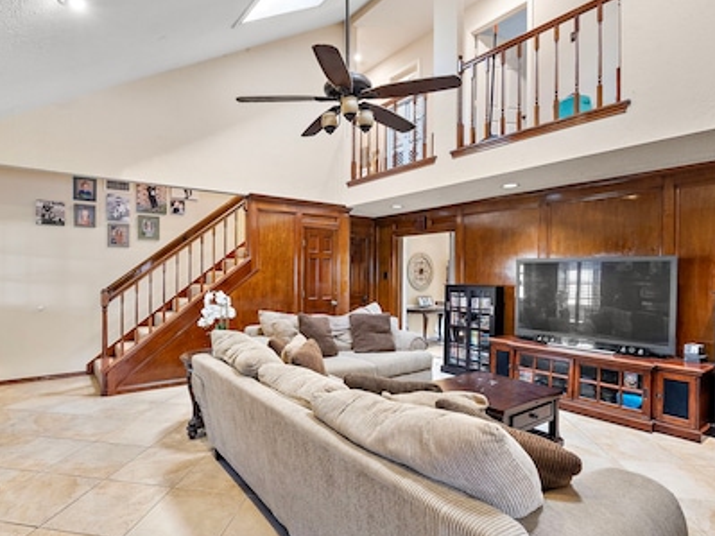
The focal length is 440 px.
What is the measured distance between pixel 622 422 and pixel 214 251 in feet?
15.6

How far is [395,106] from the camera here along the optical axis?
18.4ft

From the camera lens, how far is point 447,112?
4.42m

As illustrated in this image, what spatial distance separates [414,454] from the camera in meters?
1.31

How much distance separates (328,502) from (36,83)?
145 inches

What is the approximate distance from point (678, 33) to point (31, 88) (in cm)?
462

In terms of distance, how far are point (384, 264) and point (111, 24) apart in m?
5.11

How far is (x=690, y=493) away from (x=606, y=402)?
139 centimetres

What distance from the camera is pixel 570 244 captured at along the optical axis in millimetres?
4756

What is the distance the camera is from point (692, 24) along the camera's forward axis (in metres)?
2.81

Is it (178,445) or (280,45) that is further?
(280,45)

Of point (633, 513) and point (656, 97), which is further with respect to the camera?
point (656, 97)

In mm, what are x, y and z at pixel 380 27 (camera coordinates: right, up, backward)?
(304, 3453, -6284)

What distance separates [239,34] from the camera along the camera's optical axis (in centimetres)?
442

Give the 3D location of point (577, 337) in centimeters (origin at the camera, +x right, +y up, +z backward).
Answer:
(215, -69, -442)

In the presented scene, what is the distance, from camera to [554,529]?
1196 millimetres

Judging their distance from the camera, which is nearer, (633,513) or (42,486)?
(633,513)

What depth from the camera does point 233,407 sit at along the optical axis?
238 cm

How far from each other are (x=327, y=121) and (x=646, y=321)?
3284mm

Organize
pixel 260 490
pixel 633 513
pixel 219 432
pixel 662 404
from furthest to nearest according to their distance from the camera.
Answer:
pixel 662 404 → pixel 219 432 → pixel 260 490 → pixel 633 513

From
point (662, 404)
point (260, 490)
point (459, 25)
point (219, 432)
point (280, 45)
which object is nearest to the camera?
point (260, 490)

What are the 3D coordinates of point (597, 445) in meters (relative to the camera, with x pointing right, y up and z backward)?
(1.82, -1.35, -3.43)

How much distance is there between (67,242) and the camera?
5.09 meters
